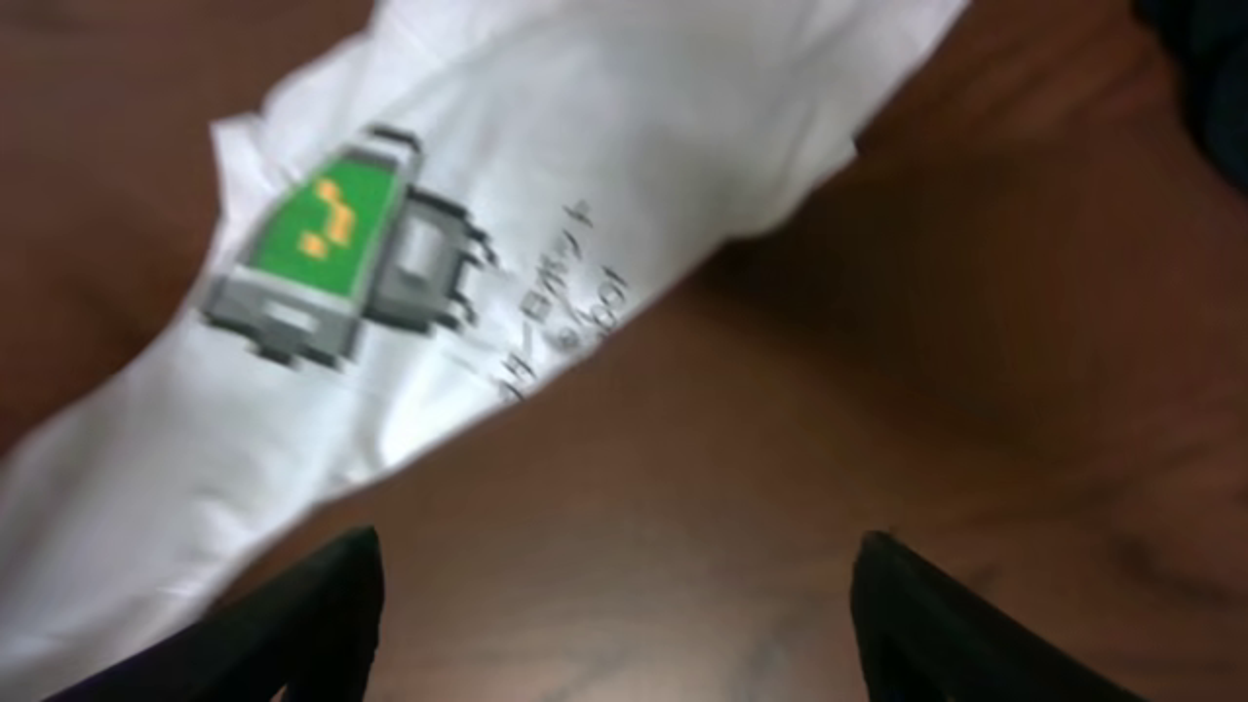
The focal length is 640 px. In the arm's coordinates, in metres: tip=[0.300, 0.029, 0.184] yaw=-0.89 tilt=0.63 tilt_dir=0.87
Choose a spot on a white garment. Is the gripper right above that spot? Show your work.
White garment: at (634, 125)
Where the gripper would land: (678, 507)
Gap right in the picture ≈ -0.019 m
Gap up in the picture ≈ 0.186 m
Picture right, in the arm's axes = (cos(yaw), sin(yaw)) = (cos(-0.89), sin(-0.89)) = (0.629, -0.777)
Picture up, in the arm's axes = (-sin(yaw), cos(yaw)) = (0.777, 0.629)
Move = gap right × picture right + gap up × picture up = -0.019 × (0.629, -0.777) + 0.186 × (0.777, 0.629) = (0.133, 0.132) m
New position = tip + move = (0.300, 0.029) + (0.133, 0.132) = (0.433, 0.161) m
Length of the move = √(0.133² + 0.132²) = 0.187 m
Lined up (within 0.02 m)? 0.187 ≥ 0.02, so no
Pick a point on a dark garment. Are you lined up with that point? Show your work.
Dark garment: at (1211, 94)
Where the gripper would land: (678, 507)
Gap right in the picture ≈ 0.233 m
Gap up in the picture ≈ 0.176 m
Picture right, in the arm's axes = (cos(yaw), sin(yaw)) = (cos(-0.89), sin(-0.89)) = (0.629, -0.777)
Picture up, in the arm's axes = (-sin(yaw), cos(yaw)) = (0.777, 0.629)
Move = gap right × picture right + gap up × picture up = 0.233 × (0.629, -0.777) + 0.176 × (0.777, 0.629) = (0.283, -0.070) m
New position = tip + move = (0.300, 0.029) + (0.283, -0.070) = (0.583, -0.041) m
Length of the move = √(0.283² + (-0.070)²) = 0.292 m
Lined up (within 0.02 m)? 0.292 ≥ 0.02, so no
